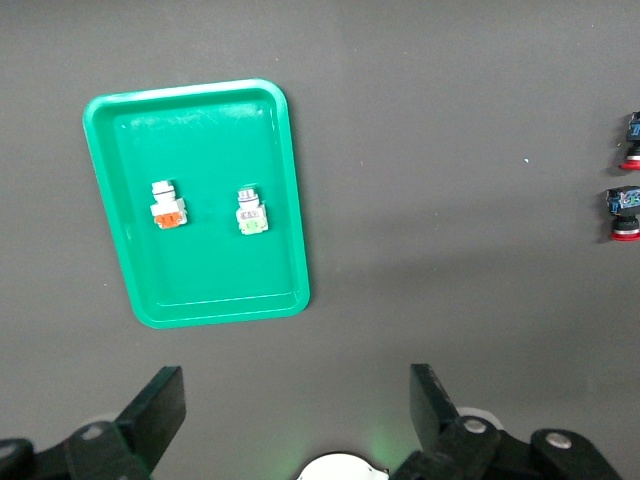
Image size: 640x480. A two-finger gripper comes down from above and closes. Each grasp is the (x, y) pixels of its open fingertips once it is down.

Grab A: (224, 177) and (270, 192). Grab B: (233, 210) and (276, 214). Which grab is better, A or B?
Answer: B

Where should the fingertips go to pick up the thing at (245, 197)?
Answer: [[232, 210], [273, 206]]

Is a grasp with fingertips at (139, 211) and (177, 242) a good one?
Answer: No

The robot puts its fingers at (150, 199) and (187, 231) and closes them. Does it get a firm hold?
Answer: Yes

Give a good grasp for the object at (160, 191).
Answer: [[148, 206], [190, 198]]

